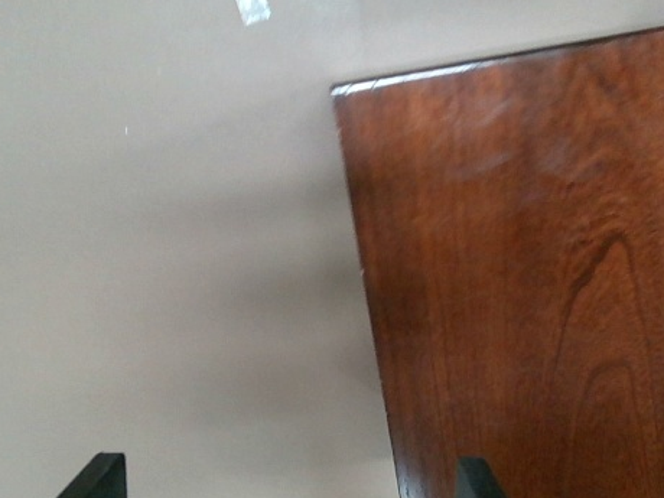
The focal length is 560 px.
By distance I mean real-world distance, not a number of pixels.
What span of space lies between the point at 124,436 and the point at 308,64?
454mm

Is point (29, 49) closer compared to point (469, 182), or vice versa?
point (469, 182)

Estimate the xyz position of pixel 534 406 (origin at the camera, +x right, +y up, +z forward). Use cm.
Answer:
(13.8, -10.7, 37.8)

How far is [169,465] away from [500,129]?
53.6 cm

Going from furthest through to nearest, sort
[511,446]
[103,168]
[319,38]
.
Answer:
[103,168]
[319,38]
[511,446]

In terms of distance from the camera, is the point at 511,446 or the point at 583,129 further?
the point at 511,446

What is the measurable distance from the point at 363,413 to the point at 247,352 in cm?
14.6

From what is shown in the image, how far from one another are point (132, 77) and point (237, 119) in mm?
103

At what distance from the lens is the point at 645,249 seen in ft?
1.128

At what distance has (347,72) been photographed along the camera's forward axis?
51.1 cm

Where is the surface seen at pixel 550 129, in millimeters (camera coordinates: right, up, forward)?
(125, 69, 321)

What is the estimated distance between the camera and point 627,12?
1.620 feet

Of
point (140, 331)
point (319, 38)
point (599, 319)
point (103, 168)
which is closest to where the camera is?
point (599, 319)

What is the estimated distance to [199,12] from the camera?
49.6 centimetres

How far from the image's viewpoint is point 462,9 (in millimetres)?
495

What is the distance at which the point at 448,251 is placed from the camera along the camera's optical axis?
0.343 meters

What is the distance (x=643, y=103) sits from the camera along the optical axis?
0.317 metres

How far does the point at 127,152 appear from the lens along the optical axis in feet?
1.751

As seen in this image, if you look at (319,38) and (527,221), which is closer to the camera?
(527,221)

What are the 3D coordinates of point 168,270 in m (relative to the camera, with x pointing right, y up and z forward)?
(-0.167, -0.022, 0.570)

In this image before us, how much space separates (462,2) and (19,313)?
21.15 inches

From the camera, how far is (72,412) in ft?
2.037

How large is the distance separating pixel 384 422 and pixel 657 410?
0.305 metres
